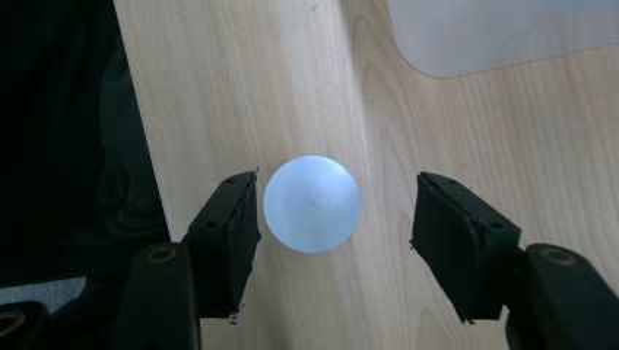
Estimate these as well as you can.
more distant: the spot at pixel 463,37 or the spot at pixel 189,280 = spot at pixel 463,37
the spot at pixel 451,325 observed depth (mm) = 188
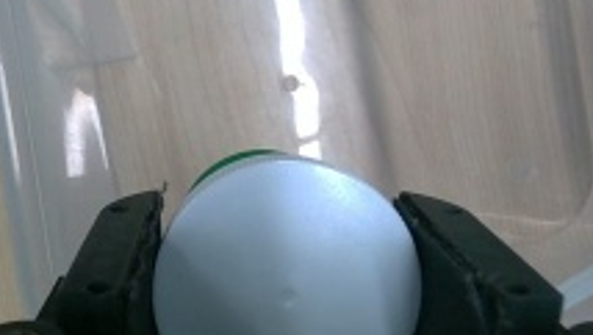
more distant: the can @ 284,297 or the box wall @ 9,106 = box wall
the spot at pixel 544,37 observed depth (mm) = 237
